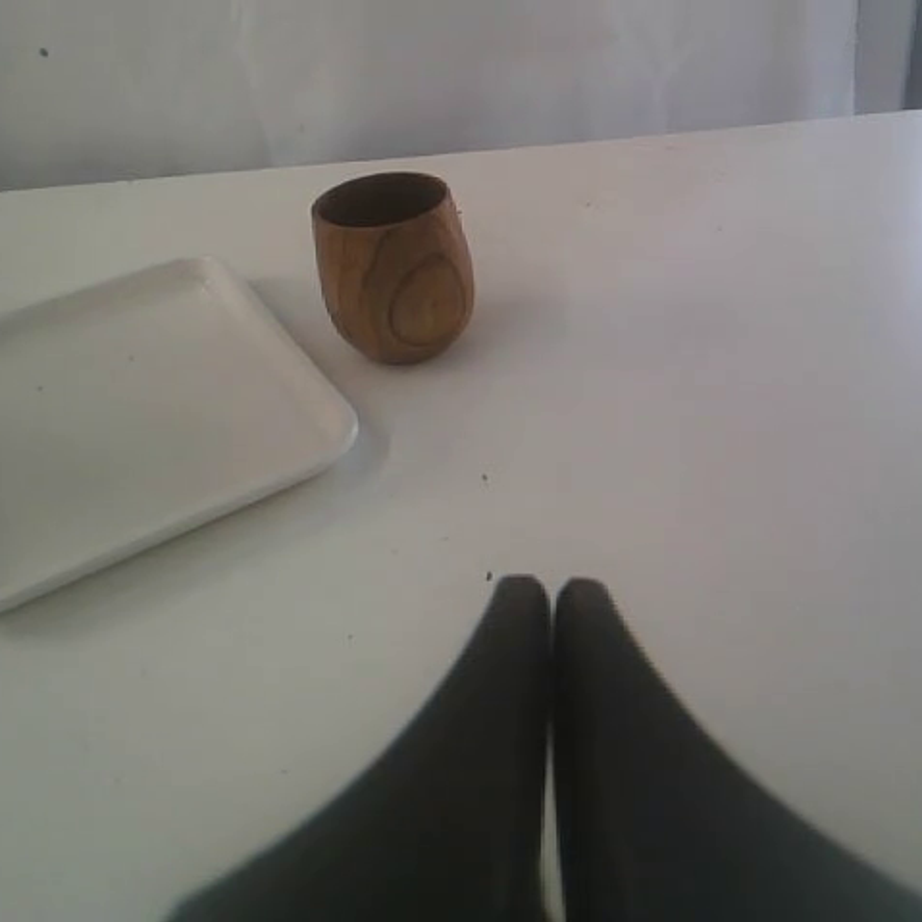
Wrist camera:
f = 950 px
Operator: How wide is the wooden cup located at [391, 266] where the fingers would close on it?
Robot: 7.8 cm
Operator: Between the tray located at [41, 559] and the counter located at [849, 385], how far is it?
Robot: 36.1 cm
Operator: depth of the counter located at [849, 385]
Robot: 44.2 cm
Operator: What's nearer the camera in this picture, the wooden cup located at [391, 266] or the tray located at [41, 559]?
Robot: The tray
